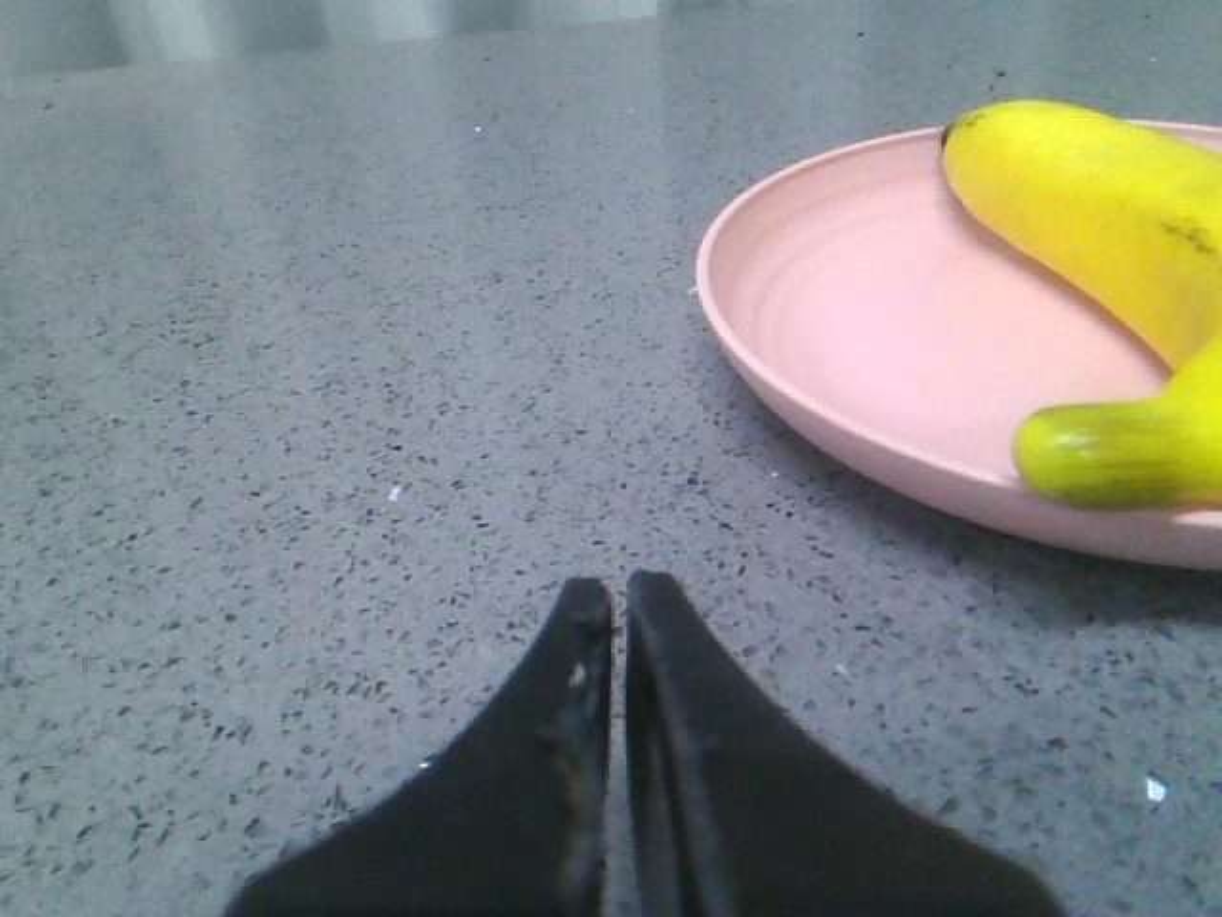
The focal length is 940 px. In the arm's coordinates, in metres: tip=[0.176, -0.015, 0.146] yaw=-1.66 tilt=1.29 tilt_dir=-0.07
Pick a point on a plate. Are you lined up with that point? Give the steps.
Plate: at (860, 325)
Where the gripper would land if it went straight down: (615, 874)
Error right in the image ≈ 0.069 m
Error up in the image ≈ 0.155 m
Image right, in the arm's axes = (cos(yaw), sin(yaw)) = (cos(-1.66), sin(-1.66)) = (-0.089, -0.996)
Image up, in the arm's axes = (-sin(yaw), cos(yaw)) = (0.996, -0.089)
Move = error right · image right + error up · image up = 0.069 · (-0.089, -0.996) + 0.155 · (0.996, -0.089) = (0.148, -0.083) m
Target = tip + move = (0.176, -0.015) + (0.148, -0.083) = (0.324, -0.098) m
Length of the move = √(0.148² + (-0.083)²) = 0.170 m
Lined up (within 0.02 m)? 0.170 ≥ 0.02, so no
